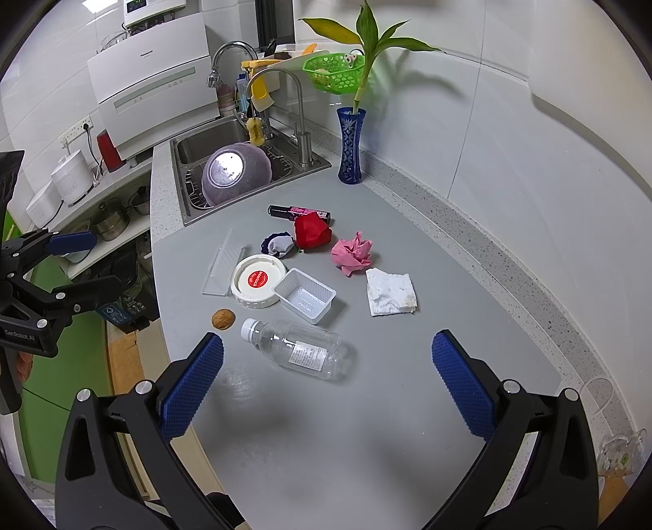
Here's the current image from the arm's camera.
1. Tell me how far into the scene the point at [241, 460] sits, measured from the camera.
about 23.1 cm
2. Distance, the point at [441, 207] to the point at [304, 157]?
about 37.6 cm
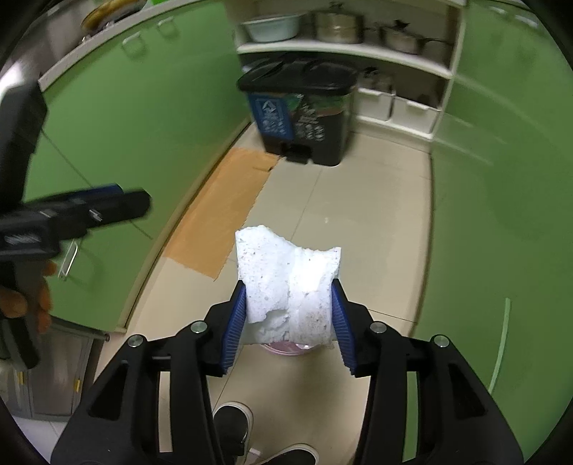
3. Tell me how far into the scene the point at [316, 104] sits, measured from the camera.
about 62.1 cm
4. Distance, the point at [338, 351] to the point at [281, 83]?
about 83.7 cm
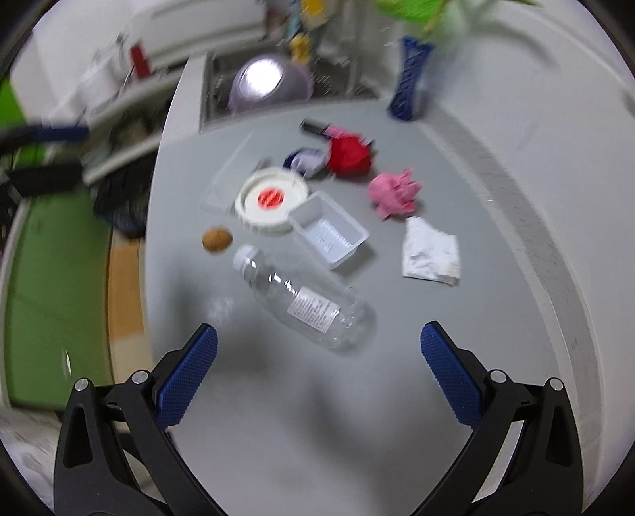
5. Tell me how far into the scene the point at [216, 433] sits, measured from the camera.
about 18.6 cm
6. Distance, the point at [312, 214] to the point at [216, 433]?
about 27.4 cm
